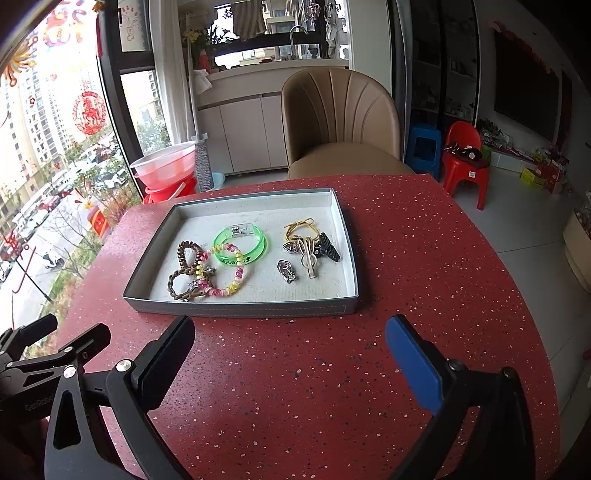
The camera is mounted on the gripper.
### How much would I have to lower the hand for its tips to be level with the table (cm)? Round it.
11 centimeters

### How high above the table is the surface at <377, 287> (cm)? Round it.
0 centimeters

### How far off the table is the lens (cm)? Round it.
22 centimeters

